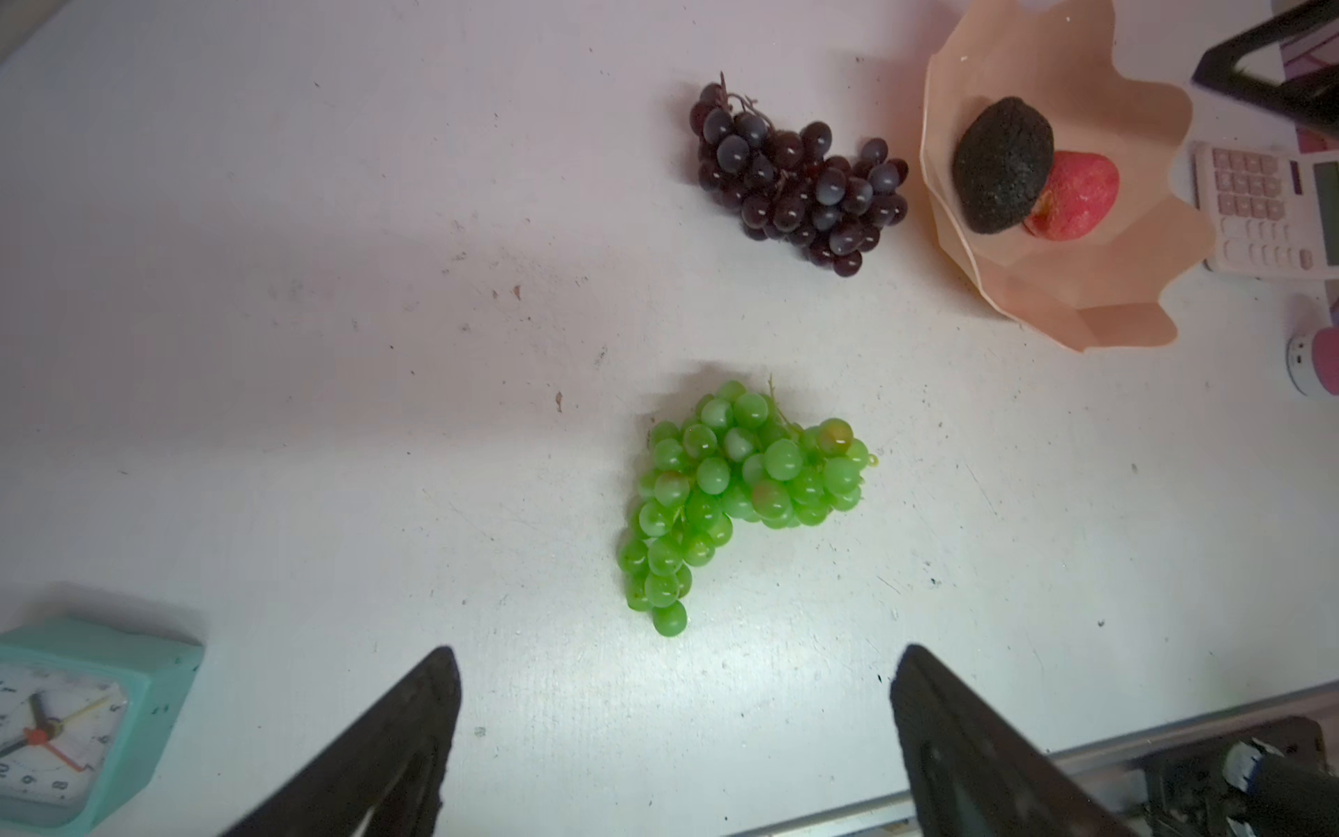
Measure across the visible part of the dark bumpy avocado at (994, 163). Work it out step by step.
Real size ≈ 6.5 cm
Opposite edges: (959, 144), (1042, 189)
Apparent size = √((1042 − 959)² + (189 − 144)²) = 94 px
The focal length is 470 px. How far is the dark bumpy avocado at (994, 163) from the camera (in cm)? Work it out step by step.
Depth = focal length × real size ÷ apparent size = 470 × 6.5 ÷ 94 = 32.5 cm
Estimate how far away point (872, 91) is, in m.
0.36
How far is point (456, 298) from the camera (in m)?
0.26
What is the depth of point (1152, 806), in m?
0.35
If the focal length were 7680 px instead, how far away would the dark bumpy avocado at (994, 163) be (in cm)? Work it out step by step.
Depth = focal length × real size ÷ apparent size = 7680 × 6.5 ÷ 94 = 531.1 cm
